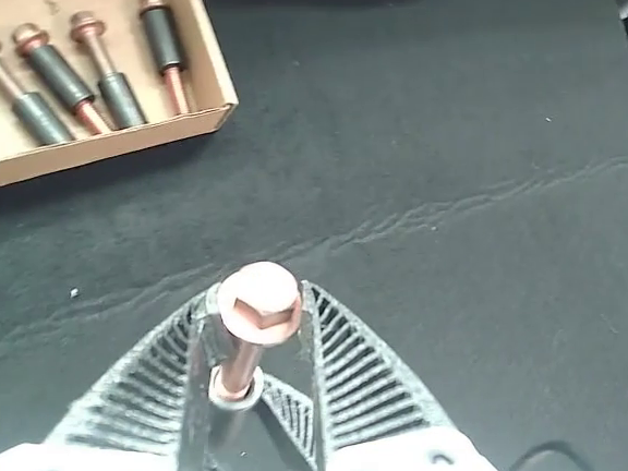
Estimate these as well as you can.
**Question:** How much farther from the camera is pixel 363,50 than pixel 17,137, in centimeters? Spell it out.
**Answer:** Eight centimetres

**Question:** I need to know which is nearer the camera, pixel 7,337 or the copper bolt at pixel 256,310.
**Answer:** The copper bolt at pixel 256,310

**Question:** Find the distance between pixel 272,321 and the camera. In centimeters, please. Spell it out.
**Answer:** Twelve centimetres

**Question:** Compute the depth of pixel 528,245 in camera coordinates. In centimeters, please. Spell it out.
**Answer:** Thirty-five centimetres

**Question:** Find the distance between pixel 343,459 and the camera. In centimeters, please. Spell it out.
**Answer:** Eight centimetres

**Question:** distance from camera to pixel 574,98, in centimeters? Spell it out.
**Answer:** Thirty-eight centimetres

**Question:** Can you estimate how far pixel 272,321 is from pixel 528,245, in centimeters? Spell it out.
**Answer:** Twenty-eight centimetres

